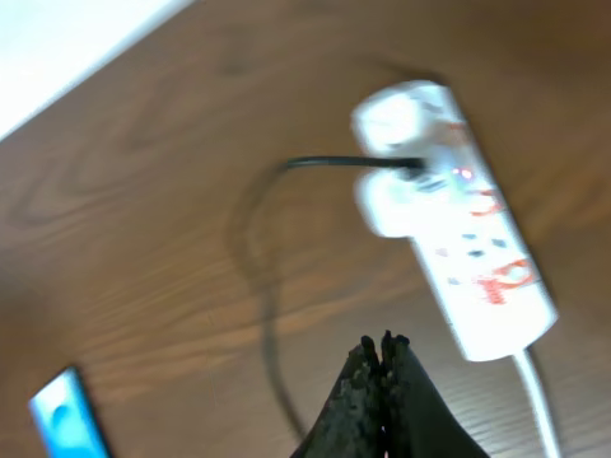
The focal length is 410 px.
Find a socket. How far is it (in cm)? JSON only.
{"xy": [441, 209], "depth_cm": 26.9}
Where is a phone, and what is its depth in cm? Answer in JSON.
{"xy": [59, 402], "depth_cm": 44.0}
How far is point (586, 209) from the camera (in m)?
0.289
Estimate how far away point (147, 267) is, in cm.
42.0
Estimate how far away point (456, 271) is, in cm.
29.3
